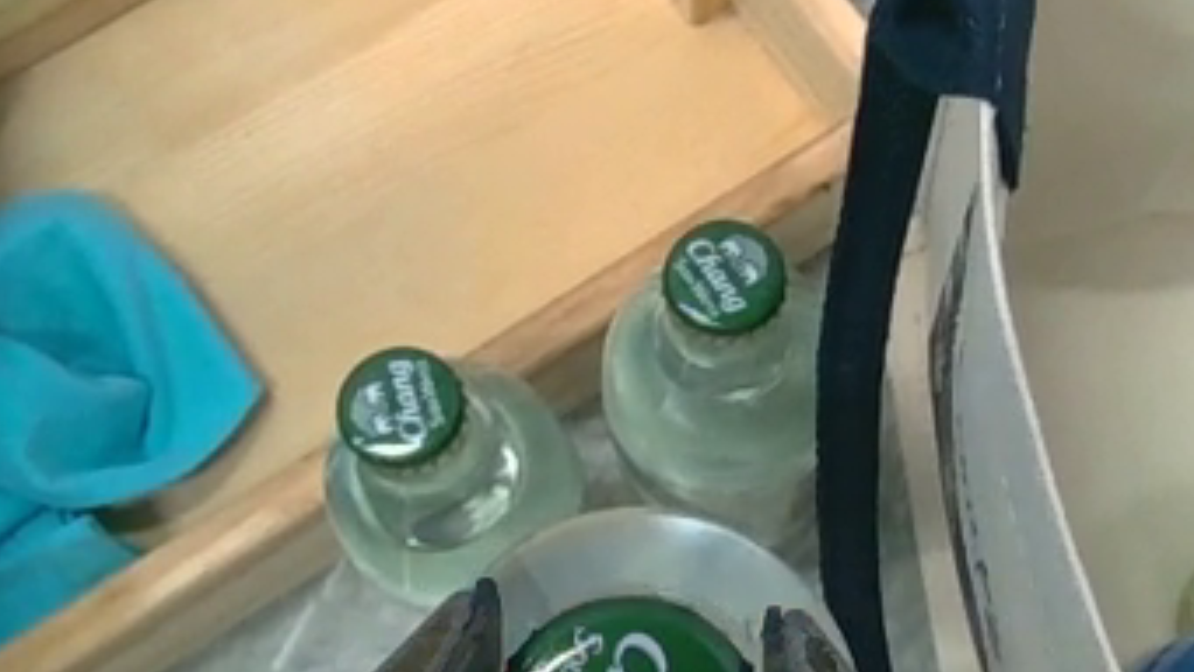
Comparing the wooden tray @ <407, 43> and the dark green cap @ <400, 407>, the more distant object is the wooden tray.
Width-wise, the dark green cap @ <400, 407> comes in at 0.026 meters.
